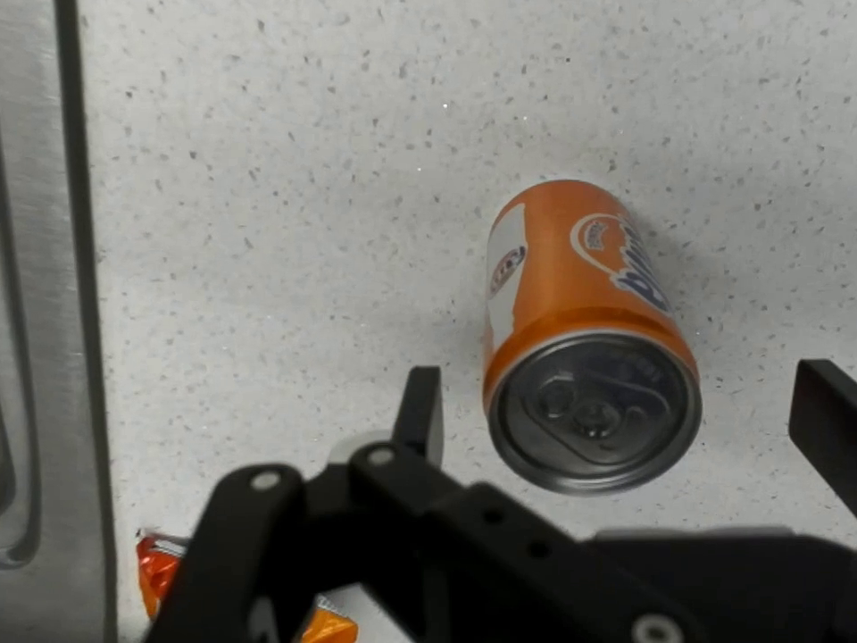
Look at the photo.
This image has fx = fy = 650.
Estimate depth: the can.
approximately 16.5 cm

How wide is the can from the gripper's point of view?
approximately 4.9 cm

